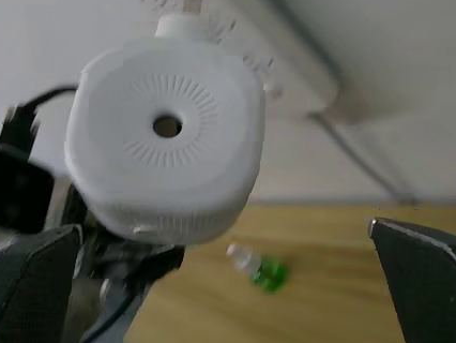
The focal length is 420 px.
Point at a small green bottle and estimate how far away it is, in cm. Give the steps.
Pixel: (267, 272)
Edges: (227, 253), (284, 282)
Apparent size = √((284 − 227)² + (282 − 253)²) = 64 px
True size ≈ 7.9 cm
Distance = focal length × true size ÷ apparent size = 420 × 7.9 ÷ 64 = 51.8 cm
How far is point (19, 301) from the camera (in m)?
0.069
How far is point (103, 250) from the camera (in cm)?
22.9
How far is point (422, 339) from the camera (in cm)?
8.1
